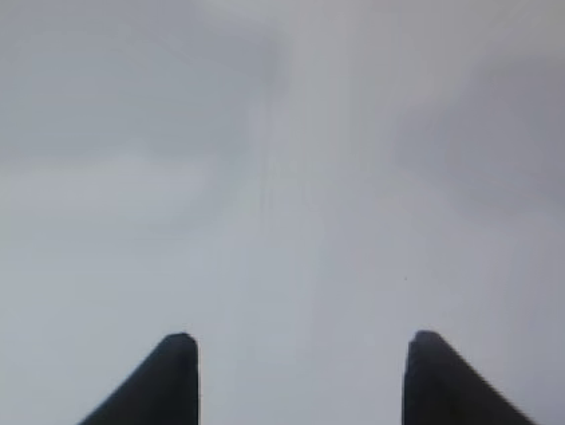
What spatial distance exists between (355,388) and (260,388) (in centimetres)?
3.9

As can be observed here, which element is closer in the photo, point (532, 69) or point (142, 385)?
point (142, 385)

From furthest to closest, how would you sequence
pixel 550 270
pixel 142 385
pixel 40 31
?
pixel 550 270
pixel 40 31
pixel 142 385

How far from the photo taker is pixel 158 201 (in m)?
0.257

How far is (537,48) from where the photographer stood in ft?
0.852

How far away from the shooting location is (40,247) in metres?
0.257

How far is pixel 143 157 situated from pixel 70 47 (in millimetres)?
48

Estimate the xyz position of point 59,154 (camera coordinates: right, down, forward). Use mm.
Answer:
(-85, -22, 253)

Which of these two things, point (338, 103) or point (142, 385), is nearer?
point (142, 385)

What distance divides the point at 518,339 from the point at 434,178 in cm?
7.7

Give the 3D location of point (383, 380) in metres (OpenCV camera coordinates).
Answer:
(0.042, 0.069, 0.273)

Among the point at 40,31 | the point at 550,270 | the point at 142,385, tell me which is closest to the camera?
the point at 142,385

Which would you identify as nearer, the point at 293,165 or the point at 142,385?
the point at 142,385

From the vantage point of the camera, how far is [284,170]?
0.259m

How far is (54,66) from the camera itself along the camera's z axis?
0.248 meters

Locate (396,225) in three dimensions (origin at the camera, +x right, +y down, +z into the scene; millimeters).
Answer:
(46, 5, 265)

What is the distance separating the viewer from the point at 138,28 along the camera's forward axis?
0.249 m

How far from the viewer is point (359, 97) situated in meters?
0.257

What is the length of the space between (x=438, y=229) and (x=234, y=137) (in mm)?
90

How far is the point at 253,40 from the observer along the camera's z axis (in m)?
0.252

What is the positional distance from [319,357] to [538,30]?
15.7 cm

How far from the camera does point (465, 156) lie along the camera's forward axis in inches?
10.36

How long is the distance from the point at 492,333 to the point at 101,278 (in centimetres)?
16.0
